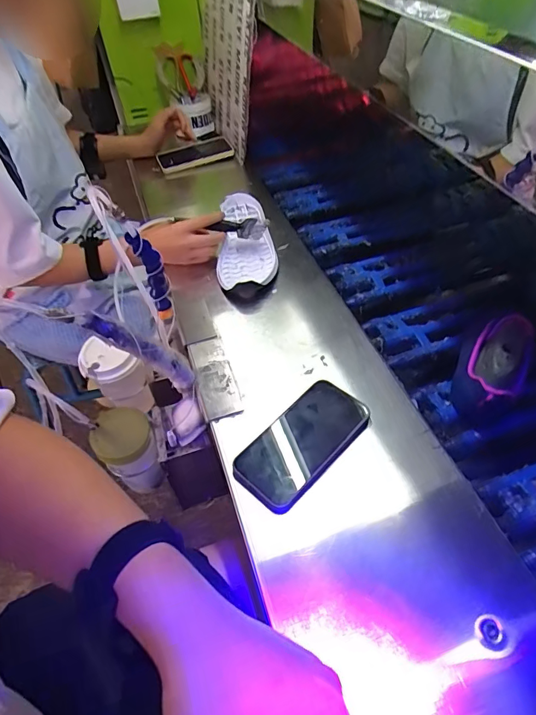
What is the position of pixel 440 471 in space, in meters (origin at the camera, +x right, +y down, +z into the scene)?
(0.191, 0.127, 0.485)

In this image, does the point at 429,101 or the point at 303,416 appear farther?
the point at 429,101

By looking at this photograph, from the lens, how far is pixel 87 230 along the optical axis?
856 millimetres

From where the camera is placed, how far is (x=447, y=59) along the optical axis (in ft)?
3.162

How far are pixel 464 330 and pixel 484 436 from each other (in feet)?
0.587

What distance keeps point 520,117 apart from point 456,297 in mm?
412

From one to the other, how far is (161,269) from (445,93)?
0.818 m

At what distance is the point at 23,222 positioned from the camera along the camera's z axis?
2.140ft

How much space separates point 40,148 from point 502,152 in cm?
88.5

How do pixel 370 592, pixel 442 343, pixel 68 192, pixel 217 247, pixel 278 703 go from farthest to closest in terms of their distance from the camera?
pixel 68 192 > pixel 217 247 > pixel 442 343 > pixel 370 592 > pixel 278 703

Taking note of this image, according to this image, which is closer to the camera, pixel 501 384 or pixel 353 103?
pixel 501 384

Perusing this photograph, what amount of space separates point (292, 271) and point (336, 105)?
2.889 ft

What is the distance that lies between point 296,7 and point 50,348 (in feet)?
3.421

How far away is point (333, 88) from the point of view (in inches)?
54.68

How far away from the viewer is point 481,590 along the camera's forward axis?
43.3 cm

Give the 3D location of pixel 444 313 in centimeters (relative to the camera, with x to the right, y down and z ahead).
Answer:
(28.0, -6.9, 69.2)

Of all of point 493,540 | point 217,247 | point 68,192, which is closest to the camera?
point 493,540

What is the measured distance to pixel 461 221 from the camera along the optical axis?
0.855m

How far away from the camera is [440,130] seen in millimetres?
1012

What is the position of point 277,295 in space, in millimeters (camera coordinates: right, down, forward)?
(14, -98, 685)

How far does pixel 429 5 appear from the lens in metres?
1.237

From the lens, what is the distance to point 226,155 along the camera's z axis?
1020 millimetres

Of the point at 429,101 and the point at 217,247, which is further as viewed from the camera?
the point at 429,101
